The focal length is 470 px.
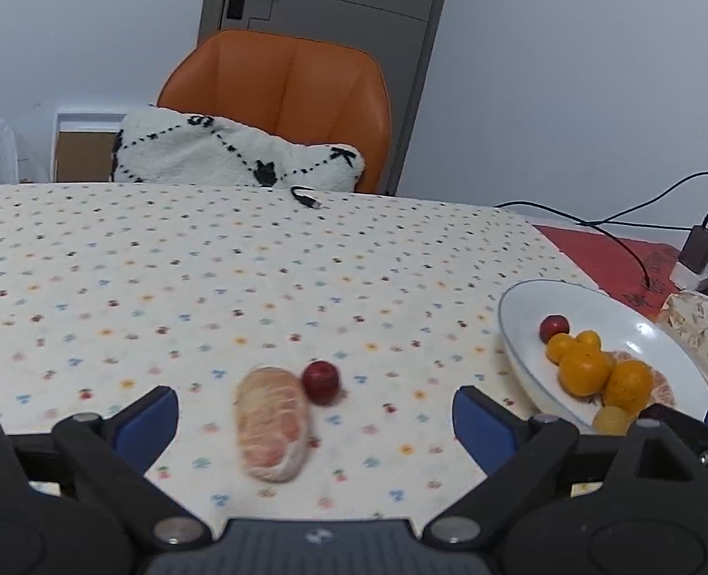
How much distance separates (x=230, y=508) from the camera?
0.20m

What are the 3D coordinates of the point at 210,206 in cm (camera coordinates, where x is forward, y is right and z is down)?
(45.4, -14.4, -8.1)

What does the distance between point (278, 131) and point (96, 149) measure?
0.84 m

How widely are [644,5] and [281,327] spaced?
1.12 metres

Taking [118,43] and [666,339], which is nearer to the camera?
[666,339]

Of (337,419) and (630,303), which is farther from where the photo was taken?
(630,303)

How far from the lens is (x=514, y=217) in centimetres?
63.5

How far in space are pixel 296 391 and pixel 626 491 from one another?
194mm

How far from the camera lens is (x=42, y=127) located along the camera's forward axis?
4.377 ft

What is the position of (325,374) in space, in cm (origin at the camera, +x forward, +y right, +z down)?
(26.3, -1.6, 4.9)

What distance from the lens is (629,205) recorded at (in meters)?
0.95

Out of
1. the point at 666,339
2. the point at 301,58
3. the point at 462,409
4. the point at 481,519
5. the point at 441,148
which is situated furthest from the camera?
the point at 441,148

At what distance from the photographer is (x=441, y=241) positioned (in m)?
0.51

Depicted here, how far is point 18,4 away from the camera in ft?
3.47

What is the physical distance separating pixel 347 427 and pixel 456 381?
93 millimetres

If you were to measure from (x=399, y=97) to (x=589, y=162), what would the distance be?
0.93 metres

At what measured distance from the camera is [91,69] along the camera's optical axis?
1299 mm

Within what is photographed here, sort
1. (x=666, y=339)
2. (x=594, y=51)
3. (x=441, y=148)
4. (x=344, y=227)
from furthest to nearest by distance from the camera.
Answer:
(x=441, y=148), (x=594, y=51), (x=344, y=227), (x=666, y=339)

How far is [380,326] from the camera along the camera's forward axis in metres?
0.34

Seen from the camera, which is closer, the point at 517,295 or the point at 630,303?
the point at 517,295

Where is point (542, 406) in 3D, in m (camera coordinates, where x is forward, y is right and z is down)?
(0.277, 0.120, 0.075)

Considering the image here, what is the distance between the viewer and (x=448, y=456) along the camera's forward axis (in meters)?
0.25

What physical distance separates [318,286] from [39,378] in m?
0.22
